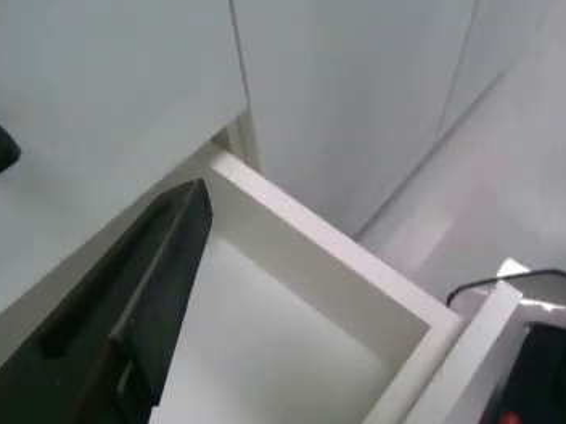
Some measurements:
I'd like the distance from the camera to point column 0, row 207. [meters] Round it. 0.26 meters.
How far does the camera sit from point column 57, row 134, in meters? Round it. 0.26 meters.
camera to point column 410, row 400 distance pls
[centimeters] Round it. 30 centimeters.
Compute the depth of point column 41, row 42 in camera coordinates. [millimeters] 230 millimeters.
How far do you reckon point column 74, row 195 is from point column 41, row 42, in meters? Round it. 0.09 meters.
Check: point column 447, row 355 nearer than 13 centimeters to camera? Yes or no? No.
